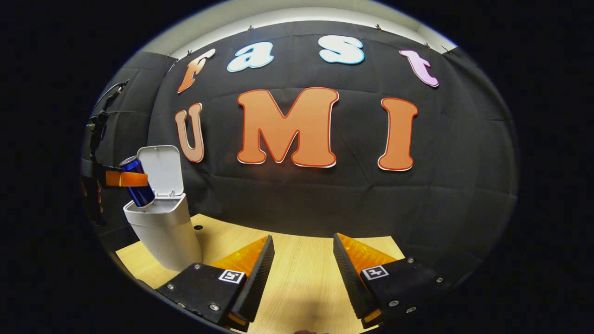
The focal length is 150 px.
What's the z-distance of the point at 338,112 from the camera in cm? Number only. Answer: 40.5
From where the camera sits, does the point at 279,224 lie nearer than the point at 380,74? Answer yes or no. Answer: No.
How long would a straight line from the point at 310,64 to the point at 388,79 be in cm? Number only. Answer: 28.5
